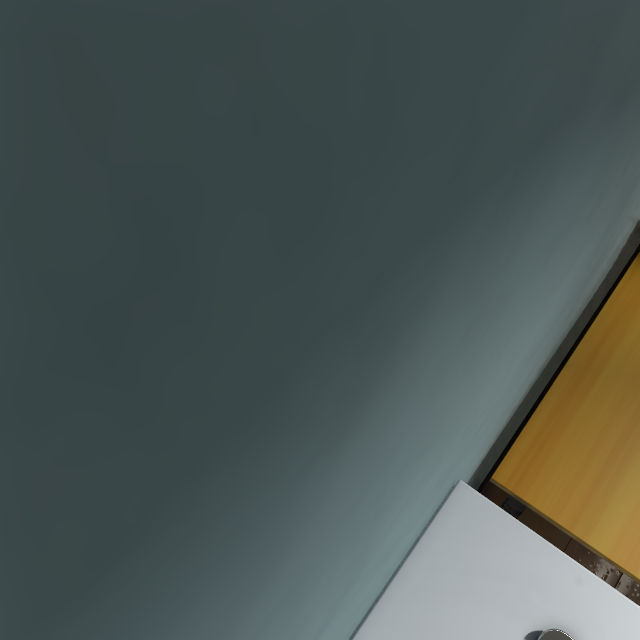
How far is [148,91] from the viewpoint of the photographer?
0.197 feet

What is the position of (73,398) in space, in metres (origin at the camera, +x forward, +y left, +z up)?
(0.075, 0.035, -0.011)

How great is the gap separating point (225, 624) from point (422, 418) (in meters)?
0.146

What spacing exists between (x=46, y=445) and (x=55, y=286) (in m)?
0.026

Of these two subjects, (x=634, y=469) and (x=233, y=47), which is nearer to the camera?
(x=233, y=47)

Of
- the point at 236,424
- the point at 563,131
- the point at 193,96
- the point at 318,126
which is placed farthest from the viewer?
the point at 563,131

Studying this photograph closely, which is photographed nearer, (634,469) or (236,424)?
(236,424)

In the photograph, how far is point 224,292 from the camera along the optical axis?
91 mm

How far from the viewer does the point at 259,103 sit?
0.075 meters

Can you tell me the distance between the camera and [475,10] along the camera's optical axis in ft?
0.358

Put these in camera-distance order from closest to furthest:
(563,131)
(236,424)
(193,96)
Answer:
(193,96) < (236,424) < (563,131)

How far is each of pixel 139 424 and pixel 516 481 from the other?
88.7 cm

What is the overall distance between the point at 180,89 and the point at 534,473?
0.927m

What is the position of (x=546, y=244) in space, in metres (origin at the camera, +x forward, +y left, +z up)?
(0.322, -0.138, 0.046)

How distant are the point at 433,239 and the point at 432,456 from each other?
28.0 centimetres

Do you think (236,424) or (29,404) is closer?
(29,404)

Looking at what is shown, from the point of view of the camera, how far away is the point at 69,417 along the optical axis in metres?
0.076

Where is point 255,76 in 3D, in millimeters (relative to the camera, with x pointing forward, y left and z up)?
(71, 9, 33)

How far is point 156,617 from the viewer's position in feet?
0.457

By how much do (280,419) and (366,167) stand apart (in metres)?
0.067

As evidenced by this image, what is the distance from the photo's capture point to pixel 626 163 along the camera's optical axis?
426 mm

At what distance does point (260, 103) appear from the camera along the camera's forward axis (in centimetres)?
7.5

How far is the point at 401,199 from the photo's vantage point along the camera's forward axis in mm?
127
